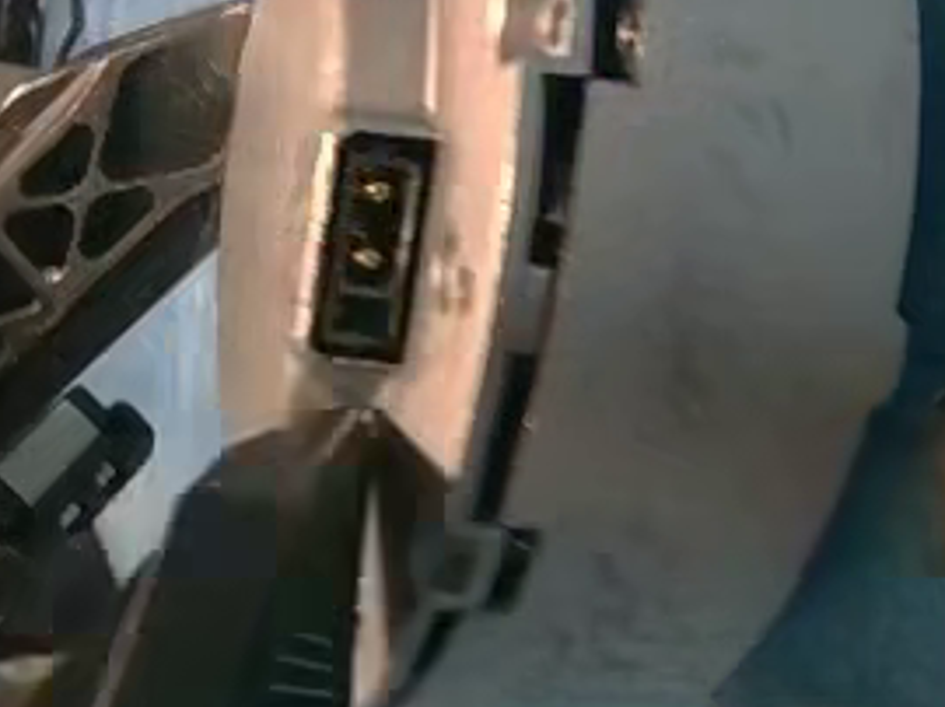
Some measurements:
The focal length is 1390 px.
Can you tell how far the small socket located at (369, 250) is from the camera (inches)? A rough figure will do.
about 4 inches
